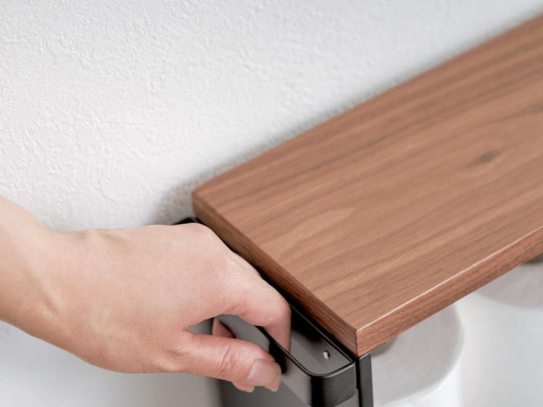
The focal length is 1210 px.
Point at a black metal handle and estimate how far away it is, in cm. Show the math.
Pixel: (304, 359)
Opposite edges: (221, 315), (355, 393)
Size in the image = √((355 − 221)² + (393 − 315)²) = 155 px
True size ≈ 7.5 cm
Depth = focal length × true size / size in the image = 1210 × 7.5 / 155 = 58.5 cm
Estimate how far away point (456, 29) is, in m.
0.726
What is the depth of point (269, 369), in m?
0.610
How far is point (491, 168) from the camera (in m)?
0.633
